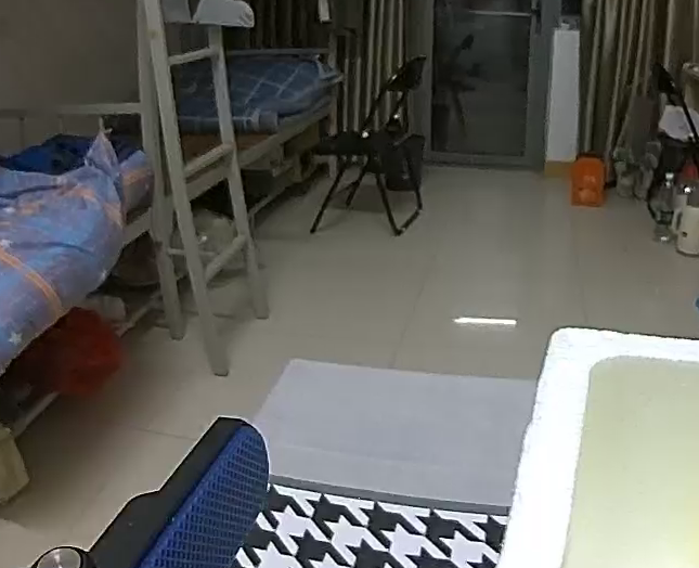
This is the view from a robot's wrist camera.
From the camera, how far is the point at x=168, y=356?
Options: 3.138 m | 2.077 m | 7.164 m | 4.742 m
2.077 m
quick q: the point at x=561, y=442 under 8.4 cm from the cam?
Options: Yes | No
No
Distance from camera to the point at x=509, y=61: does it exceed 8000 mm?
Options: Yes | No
No
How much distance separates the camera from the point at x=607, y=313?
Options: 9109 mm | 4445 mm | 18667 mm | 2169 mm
2169 mm
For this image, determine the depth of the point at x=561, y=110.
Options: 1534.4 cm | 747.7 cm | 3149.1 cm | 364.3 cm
364.3 cm
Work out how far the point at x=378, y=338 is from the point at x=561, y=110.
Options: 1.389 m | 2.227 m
2.227 m
